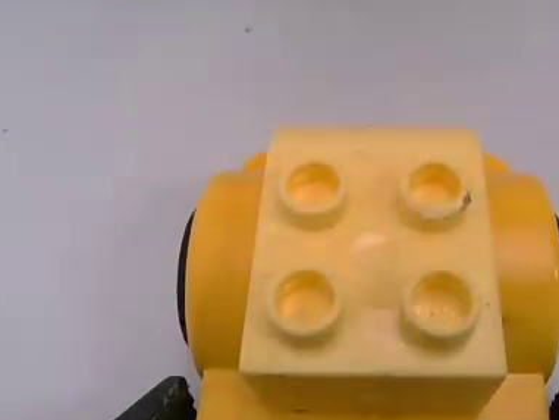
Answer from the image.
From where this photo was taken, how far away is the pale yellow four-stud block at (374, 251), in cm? about 7.4 cm
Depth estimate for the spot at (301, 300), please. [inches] about 2.9 in
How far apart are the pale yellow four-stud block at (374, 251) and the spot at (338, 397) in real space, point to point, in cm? about 1.9 cm
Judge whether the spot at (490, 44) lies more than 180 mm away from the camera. no
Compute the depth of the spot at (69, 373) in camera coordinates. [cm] about 11.3 cm
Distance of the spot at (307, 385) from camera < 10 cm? yes
